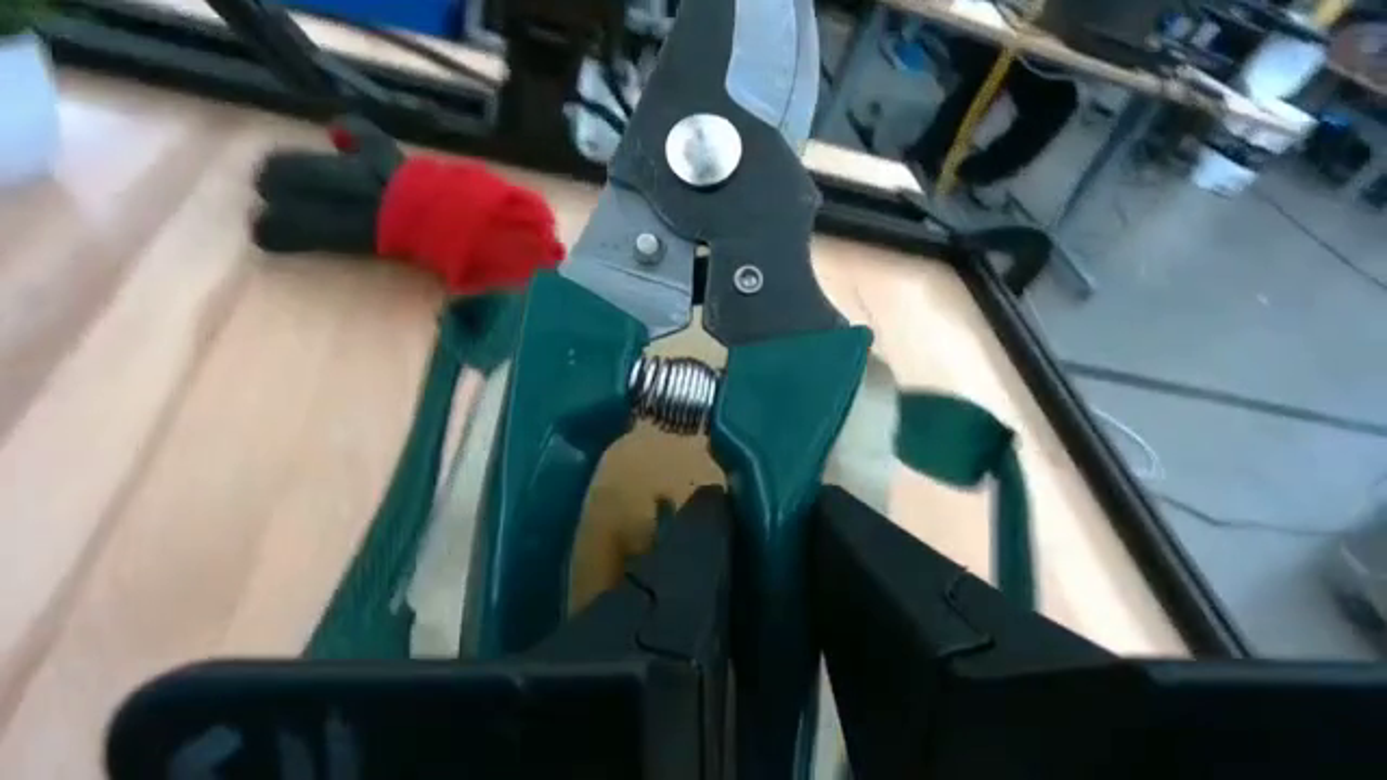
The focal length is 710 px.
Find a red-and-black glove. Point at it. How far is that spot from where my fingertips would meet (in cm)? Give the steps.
Where the fingertips would meet: pixel (768, 515), depth ≈ 10.9 cm
Red-and-black glove: pixel (421, 209), depth ≈ 35.3 cm
Forward = object depth − fingertip depth = 35.3 − 10.9 = 24.4 cm
Right of the fingertips ≈ -15.1 cm
Down from the fingertips ≈ -11.3 cm
Total distance = √(forward² + right² + down²) = √(24.4² + (-15.1)² + (-11.3)²) = 30.8 cm
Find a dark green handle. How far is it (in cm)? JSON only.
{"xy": [566, 414], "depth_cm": 10.1}
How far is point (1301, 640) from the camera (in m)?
1.744
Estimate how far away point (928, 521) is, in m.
0.371
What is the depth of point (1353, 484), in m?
2.400
